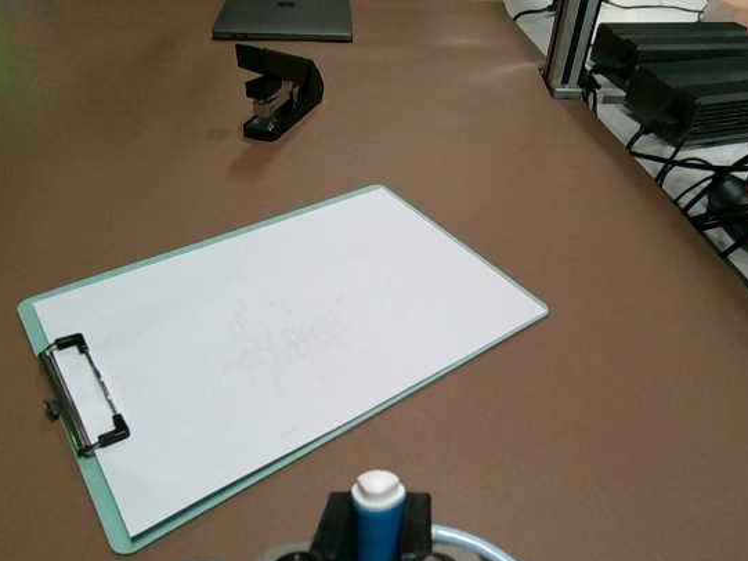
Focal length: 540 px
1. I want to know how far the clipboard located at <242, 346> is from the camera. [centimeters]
~35.1 centimeters
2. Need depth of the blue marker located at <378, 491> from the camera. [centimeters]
~14.4 centimeters
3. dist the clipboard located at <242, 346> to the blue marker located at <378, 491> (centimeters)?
~23.4 centimeters
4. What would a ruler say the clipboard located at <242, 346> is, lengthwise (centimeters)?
~31.1 centimeters
